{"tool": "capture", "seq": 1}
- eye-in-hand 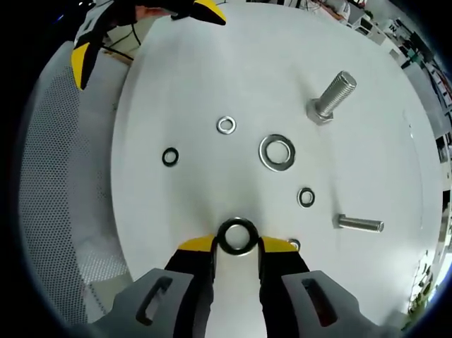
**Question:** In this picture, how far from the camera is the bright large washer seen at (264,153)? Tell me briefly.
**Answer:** It's 0.133 meters away.

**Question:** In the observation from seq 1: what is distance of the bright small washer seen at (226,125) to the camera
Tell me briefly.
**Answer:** It's about 0.139 meters away.

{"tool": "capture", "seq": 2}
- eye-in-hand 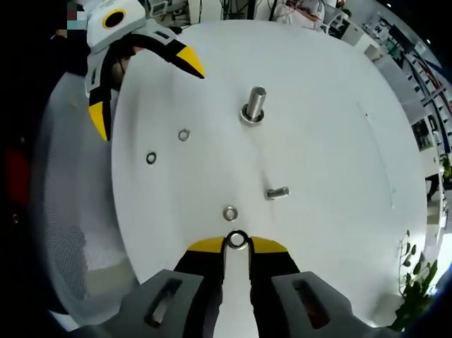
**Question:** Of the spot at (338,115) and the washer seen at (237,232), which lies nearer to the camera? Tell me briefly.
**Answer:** The closer one is the washer seen at (237,232).

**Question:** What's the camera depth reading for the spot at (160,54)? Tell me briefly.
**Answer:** 0.135 meters.

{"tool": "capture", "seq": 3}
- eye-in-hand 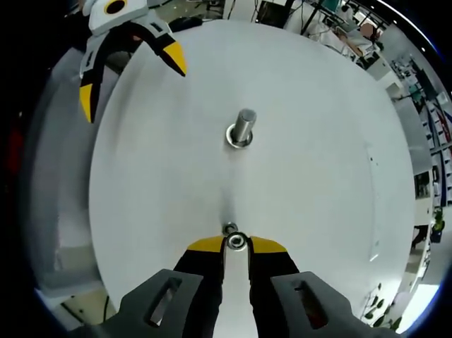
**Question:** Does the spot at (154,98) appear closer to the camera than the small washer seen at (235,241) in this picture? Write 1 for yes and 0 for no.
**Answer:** 0

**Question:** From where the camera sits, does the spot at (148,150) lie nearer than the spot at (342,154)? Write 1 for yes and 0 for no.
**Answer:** 1

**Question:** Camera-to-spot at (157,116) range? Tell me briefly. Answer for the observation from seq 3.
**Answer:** Maybe 0.201 meters.

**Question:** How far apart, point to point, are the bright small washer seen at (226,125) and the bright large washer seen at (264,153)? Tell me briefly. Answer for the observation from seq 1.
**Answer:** Roughly 0.045 meters in a straight line.

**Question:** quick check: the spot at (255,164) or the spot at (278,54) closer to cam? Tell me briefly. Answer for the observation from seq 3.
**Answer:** The spot at (255,164), I think.

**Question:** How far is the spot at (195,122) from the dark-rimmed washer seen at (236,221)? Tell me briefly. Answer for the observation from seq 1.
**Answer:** ~0.103 meters

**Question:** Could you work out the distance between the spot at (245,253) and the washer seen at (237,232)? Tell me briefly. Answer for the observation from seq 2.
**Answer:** Around 0.085 meters.

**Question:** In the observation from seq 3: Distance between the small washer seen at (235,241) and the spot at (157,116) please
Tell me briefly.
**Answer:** 0.205 meters

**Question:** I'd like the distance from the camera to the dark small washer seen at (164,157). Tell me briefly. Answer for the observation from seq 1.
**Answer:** Looks like 0.136 meters.

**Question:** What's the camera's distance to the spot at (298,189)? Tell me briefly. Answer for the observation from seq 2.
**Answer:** Looks like 0.204 meters.

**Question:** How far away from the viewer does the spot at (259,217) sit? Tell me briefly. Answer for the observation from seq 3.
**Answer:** Close to 0.190 meters.

